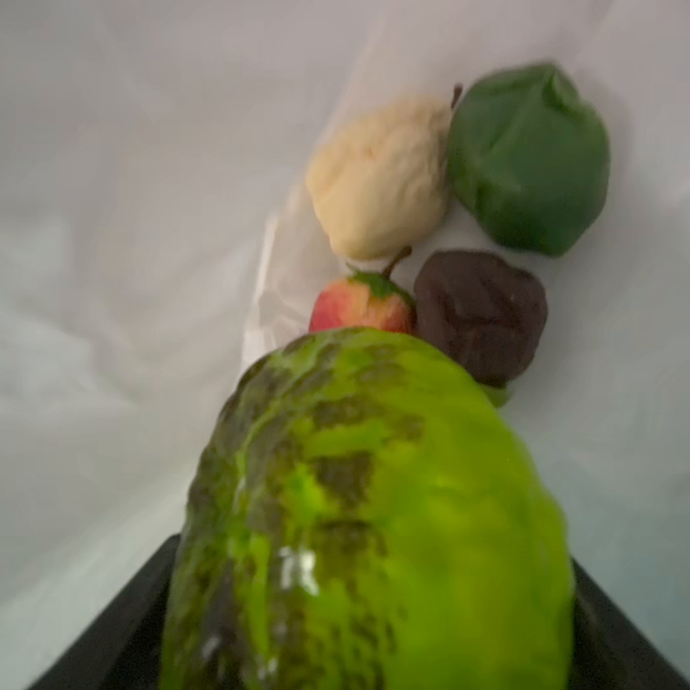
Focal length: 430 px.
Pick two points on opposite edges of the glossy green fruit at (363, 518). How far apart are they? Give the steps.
Real size ≈ 7.0 cm
Opposite edges: (185, 518), (564, 518)
Size in the image = 564 - 185 = 379 px
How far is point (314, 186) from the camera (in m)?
0.215
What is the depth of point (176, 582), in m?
0.073
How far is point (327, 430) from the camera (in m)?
0.070
